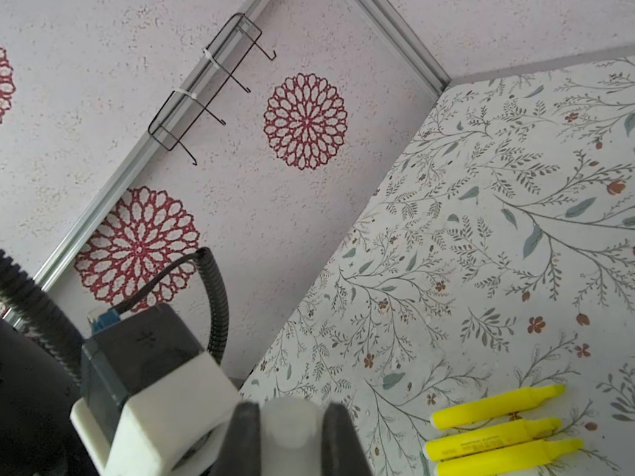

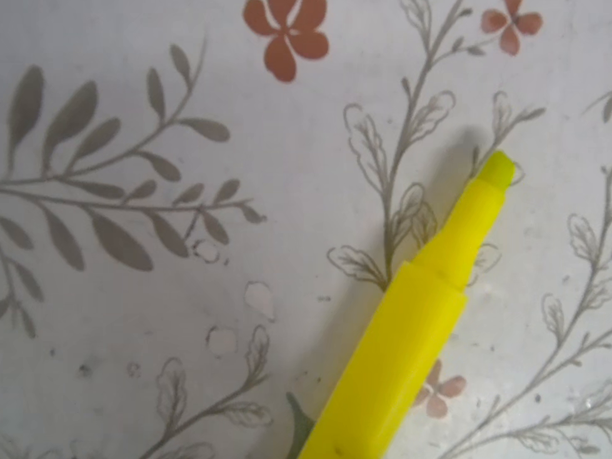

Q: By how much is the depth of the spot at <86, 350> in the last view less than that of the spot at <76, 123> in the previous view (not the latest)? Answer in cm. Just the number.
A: 54.4
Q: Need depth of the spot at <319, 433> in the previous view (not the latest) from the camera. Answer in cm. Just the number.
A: 8.8
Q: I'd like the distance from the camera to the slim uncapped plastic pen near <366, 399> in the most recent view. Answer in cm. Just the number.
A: 7.8
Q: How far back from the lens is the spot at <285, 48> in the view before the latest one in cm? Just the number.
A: 72.5
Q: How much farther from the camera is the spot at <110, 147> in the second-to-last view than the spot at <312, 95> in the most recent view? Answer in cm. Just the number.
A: 57.2
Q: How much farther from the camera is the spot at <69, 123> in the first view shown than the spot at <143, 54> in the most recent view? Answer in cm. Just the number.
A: 54.5
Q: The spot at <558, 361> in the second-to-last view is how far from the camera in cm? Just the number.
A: 37.6
